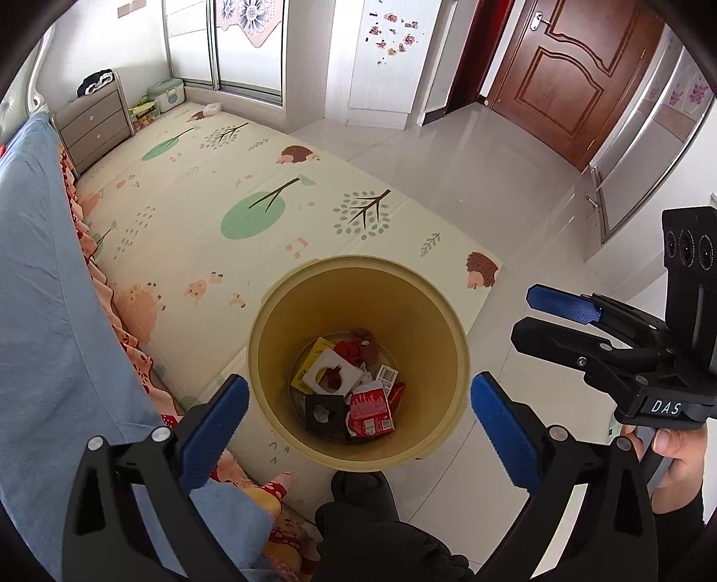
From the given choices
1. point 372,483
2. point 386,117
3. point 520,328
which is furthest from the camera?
point 386,117

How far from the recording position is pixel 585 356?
0.294ft

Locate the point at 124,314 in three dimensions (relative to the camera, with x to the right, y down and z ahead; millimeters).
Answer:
(-631, 41, 536)

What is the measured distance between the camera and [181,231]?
2.234 ft

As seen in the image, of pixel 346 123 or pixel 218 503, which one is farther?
pixel 346 123

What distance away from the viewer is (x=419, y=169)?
38.38 inches

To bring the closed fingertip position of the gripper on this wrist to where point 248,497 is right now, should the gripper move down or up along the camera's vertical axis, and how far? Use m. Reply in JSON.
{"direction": "down", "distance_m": 0.170}

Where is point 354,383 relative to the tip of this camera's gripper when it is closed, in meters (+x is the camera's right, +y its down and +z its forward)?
(-0.010, 0.120, 0.367)

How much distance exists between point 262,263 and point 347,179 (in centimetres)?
41.8

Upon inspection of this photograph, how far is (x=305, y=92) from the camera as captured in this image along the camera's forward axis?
88.0 centimetres

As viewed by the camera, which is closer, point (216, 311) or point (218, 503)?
point (218, 503)

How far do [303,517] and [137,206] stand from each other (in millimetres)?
1073

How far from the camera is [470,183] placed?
99.5 cm

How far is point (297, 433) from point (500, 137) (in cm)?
180.1

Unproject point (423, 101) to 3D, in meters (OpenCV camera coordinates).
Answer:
(0.295, -0.923, 1.022)

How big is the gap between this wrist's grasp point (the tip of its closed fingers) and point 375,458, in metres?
0.222

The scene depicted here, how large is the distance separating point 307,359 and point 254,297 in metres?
0.219

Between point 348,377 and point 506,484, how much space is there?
504mm

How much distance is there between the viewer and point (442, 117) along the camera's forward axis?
1274 mm

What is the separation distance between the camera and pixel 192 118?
1005 mm

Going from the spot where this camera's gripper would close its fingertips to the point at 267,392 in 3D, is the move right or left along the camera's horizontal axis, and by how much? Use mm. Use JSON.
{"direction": "left", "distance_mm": 114}

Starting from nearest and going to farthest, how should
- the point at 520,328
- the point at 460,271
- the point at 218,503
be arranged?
the point at 520,328 < the point at 218,503 < the point at 460,271

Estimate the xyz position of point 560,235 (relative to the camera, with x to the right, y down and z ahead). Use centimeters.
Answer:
(88.9, -28.3, 96.5)

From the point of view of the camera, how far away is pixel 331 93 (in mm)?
954

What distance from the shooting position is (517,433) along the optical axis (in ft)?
0.227

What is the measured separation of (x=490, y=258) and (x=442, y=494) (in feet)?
2.245

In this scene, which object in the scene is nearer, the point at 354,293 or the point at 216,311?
the point at 354,293
